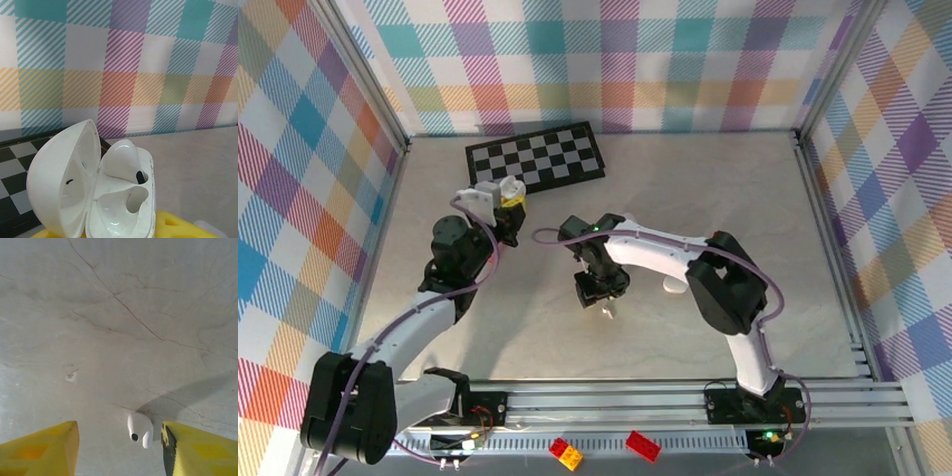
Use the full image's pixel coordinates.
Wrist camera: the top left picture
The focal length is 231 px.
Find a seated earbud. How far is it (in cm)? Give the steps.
Pixel: (126, 160)
Edges: (102, 168), (139, 159)
Size in pixels = √((139 − 102)² + (168 − 159)²) = 38 px
Real size ≈ 1.4 cm
Distance from the camera = focal length × real size / size in pixels = 231 × 1.4 / 38 = 8.5 cm
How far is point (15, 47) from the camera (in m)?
0.414
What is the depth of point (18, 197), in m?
0.331
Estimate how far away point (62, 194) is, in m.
0.064
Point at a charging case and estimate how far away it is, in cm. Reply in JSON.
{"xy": [120, 227], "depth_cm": 6.5}
